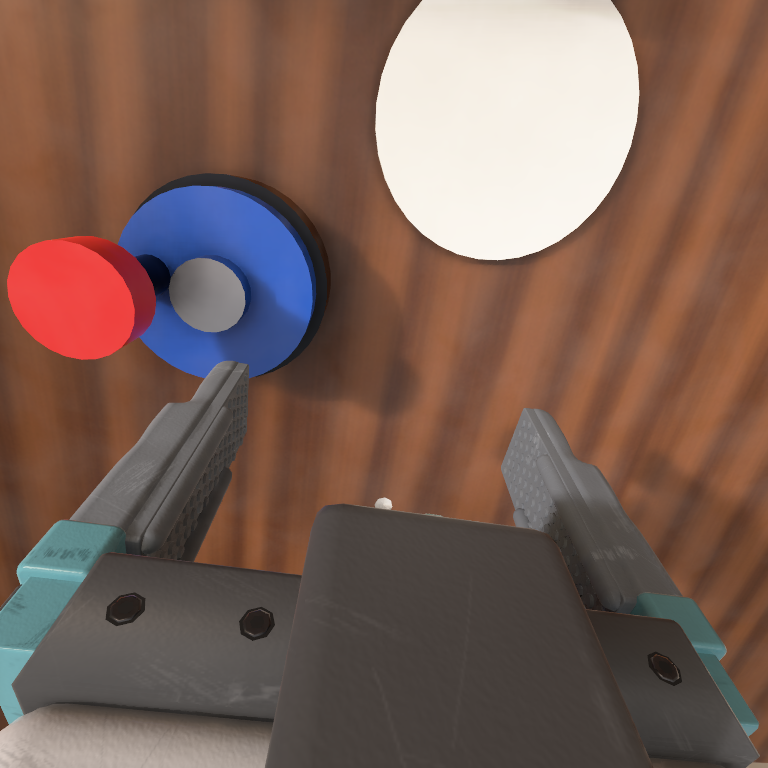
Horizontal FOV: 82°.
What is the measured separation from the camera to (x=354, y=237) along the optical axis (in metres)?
0.260

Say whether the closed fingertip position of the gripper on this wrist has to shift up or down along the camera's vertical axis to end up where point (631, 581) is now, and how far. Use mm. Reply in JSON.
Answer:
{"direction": "down", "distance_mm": 29}

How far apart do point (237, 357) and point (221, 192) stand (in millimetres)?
82

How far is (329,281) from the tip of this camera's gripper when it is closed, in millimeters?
129

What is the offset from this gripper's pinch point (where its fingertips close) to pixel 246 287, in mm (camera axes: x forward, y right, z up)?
(59, -67, 60)

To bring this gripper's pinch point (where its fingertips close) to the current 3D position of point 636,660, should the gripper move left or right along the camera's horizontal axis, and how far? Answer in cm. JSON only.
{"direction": "right", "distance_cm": 3.9}

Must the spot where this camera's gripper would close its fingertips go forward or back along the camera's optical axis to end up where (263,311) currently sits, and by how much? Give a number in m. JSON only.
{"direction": "forward", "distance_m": 0.071}

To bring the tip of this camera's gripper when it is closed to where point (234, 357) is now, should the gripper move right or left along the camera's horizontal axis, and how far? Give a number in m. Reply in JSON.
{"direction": "left", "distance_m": 0.080}

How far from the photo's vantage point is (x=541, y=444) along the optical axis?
0.449ft

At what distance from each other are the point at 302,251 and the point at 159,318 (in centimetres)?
8.2

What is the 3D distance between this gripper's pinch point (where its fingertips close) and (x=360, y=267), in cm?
13.7

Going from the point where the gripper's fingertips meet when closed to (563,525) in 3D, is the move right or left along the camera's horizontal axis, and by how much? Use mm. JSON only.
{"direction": "right", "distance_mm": 48}

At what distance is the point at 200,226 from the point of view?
0.211 metres

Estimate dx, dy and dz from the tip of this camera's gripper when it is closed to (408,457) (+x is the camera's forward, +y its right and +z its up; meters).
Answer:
(0.163, 0.018, -0.041)

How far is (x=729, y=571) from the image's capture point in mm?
377

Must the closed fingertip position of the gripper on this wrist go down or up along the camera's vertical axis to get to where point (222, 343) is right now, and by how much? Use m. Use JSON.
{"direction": "up", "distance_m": 0.034}

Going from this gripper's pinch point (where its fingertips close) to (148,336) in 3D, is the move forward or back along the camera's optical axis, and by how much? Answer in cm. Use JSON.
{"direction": "forward", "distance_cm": 7.4}

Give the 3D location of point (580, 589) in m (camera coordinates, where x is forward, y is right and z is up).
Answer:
(0.104, 0.046, -0.048)

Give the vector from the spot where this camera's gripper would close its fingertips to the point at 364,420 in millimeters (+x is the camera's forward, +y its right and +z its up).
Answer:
(149, -13, -13)

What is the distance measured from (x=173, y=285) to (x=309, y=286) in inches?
2.52
